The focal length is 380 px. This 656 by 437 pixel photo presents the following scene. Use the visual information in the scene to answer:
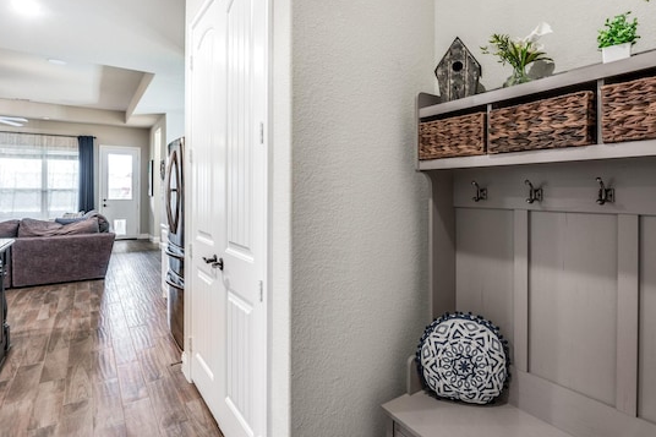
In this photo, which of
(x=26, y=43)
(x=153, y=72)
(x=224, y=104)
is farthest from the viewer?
(x=153, y=72)

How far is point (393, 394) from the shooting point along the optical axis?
156cm

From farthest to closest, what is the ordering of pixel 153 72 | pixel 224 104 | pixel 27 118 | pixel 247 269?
pixel 27 118
pixel 153 72
pixel 224 104
pixel 247 269

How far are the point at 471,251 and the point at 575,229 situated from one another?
0.42 metres

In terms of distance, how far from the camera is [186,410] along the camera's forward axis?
2249mm

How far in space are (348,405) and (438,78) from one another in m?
1.32

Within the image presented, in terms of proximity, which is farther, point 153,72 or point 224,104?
point 153,72

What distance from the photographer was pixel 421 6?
5.41ft

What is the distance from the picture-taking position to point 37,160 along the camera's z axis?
27.8 feet

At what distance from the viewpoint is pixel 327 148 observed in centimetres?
137

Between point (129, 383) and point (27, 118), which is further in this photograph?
point (27, 118)

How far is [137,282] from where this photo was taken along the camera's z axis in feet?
17.8

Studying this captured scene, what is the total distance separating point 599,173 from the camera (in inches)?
45.4

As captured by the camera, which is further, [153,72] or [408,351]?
[153,72]

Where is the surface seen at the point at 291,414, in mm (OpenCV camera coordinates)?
(-122, 669, 1316)

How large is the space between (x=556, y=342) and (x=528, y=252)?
0.32m

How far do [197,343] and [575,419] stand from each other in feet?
6.58

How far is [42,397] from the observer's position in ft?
7.91

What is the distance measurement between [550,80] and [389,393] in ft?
4.20

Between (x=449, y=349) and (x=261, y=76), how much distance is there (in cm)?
126

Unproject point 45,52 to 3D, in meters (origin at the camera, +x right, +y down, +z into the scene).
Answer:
(-3.12, -1.85, 4.25)

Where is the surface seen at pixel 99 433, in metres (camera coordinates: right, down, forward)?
(-1.19, 1.12, 2.05)

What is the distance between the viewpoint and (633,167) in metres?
1.07
